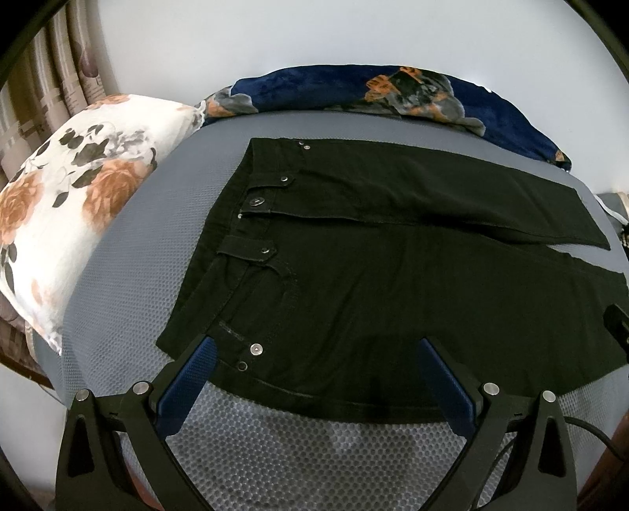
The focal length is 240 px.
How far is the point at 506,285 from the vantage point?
0.191 metres

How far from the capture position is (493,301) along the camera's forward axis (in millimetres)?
185

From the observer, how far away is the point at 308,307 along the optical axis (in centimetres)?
19.7

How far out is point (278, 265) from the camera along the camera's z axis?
0.728ft

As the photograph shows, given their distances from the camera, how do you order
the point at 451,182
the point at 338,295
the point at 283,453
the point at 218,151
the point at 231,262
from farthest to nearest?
1. the point at 218,151
2. the point at 451,182
3. the point at 231,262
4. the point at 338,295
5. the point at 283,453

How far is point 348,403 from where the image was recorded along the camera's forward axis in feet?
0.499

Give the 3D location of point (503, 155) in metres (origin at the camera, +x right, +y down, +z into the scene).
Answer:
(0.399, -0.234, 0.358)

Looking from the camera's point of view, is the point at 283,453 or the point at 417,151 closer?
the point at 283,453

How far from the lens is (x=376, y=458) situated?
0.128 m

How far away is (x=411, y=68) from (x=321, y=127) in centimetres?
25.7

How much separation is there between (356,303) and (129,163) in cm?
46.9

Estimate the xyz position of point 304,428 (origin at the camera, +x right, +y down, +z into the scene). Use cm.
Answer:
(-0.7, 11.6, 14.7)

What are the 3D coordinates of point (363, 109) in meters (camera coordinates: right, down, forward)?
(0.105, -0.338, 0.435)

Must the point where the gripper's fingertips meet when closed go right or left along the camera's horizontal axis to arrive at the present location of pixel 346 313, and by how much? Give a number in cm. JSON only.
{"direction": "right", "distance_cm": 2.6}

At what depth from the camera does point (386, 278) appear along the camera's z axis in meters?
0.208

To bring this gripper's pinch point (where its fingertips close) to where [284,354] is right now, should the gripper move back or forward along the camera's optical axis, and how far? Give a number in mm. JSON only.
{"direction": "forward", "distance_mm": 44}

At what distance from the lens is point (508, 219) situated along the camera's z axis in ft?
0.797

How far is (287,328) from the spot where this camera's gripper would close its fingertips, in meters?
0.062

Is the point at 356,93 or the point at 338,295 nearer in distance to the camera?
the point at 338,295

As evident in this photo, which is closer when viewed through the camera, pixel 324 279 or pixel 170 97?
pixel 324 279

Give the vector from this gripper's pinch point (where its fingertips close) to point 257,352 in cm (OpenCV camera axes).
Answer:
(-4.4, 3.2, 4.6)

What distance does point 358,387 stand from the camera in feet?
0.518

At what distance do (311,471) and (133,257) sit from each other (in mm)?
311

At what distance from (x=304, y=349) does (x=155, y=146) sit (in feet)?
1.609

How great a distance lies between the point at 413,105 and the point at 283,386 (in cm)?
53.8

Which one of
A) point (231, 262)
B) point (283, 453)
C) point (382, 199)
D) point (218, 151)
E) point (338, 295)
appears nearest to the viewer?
point (283, 453)

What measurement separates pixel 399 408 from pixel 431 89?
21.68 inches
